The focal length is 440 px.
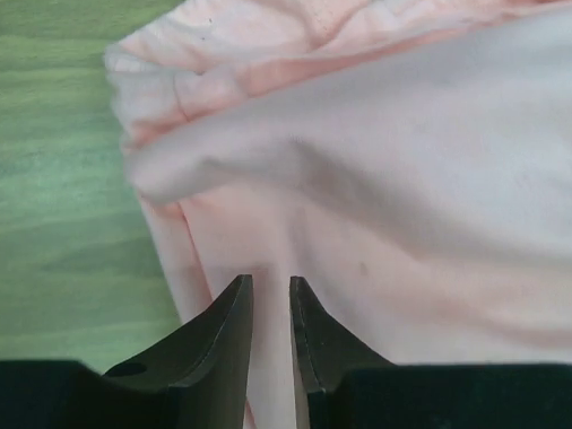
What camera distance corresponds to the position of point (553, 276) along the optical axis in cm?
17.4

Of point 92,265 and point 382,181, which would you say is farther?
point 92,265

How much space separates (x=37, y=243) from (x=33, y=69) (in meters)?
0.066

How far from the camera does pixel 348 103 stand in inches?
5.96

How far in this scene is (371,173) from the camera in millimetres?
152

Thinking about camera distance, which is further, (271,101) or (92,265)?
(92,265)

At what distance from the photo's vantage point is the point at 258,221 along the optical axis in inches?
6.40

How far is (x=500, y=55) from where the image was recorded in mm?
159

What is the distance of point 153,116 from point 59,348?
0.104 metres

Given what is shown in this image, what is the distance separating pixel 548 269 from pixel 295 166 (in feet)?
0.359

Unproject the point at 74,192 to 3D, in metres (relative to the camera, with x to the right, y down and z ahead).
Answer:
(-0.083, -0.009, 0.174)

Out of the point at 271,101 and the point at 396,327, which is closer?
the point at 271,101

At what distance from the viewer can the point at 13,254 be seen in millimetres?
174

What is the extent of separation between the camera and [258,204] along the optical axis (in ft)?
0.527

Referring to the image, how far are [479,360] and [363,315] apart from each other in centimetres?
5.2

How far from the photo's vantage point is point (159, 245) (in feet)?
0.526

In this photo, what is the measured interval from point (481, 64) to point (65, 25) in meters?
0.152

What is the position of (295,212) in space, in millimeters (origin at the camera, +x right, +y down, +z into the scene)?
(4, 0, 162)

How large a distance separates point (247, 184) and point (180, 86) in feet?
0.146

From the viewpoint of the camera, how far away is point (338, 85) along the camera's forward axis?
153 mm

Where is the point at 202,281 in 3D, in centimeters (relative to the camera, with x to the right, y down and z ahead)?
(-3.1, 2.5, 16.3)
